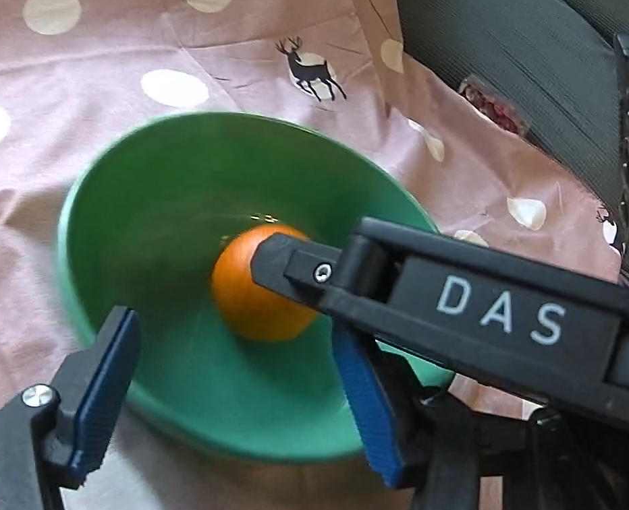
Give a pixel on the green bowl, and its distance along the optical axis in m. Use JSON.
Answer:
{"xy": [133, 209], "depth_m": 0.209}

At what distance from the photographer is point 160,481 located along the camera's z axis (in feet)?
0.48

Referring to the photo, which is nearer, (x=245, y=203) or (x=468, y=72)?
(x=245, y=203)

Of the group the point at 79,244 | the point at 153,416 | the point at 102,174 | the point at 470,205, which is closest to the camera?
the point at 153,416

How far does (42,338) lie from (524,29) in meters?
0.76

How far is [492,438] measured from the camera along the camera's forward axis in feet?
0.25

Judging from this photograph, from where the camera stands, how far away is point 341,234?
0.931 ft

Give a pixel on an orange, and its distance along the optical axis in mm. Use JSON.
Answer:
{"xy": [250, 304], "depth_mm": 192}

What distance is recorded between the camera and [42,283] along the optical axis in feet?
0.57

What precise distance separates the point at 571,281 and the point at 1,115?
1.237ft

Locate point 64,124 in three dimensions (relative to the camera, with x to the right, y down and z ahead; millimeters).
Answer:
(-199, -103, 276)

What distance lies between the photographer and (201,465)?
0.17 metres

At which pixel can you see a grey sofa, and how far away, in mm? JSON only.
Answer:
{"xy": [543, 7], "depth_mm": 570}

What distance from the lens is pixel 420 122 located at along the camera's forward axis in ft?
1.87

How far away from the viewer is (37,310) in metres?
0.16

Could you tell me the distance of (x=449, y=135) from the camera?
574 mm

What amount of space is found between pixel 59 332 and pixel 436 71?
2.045 ft

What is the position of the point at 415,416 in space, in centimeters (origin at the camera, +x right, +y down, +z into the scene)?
(2.2, 3.4, 8.2)

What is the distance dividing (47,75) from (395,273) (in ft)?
1.27

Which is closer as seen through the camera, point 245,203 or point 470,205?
point 245,203
